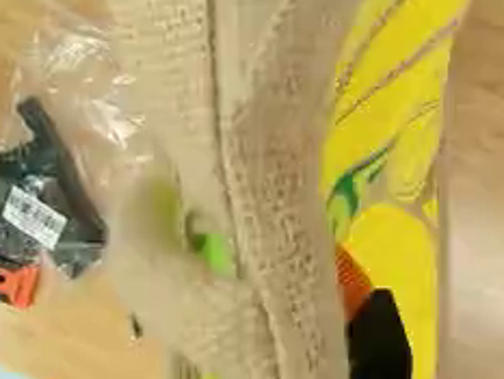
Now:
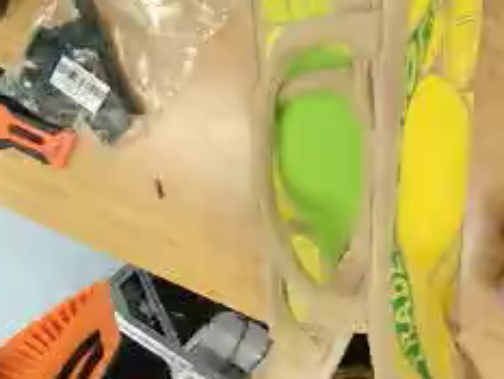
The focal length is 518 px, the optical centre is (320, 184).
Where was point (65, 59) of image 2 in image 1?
[17, 190]
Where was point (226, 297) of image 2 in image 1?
out of view
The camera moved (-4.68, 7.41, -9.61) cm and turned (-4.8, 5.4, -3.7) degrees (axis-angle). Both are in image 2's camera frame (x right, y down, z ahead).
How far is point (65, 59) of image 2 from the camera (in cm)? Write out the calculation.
In image 1: (17, 190)
Lens distortion: small
Corrected for the turn = (17, 190) rotated by (4.8, -5.4, 3.7) degrees = (-52, 123)
Parallax in x = -52 - 65 = -117 px
Pixels from centre = -52 - 320 = -372 px
Depth = (focal length * move right - pixels from centre * move ahead) / parallax = (518 * (-4.68) - (-372) * (-9.61)) / (-117) = (-2424.24 - 3574.92) / (-117) = -5999.16 / (-117) = 51.3 cm
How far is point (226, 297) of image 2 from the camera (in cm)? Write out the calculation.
In image 1: out of view, so can't triangulate
Depth by eye ≈ 59.4 cm
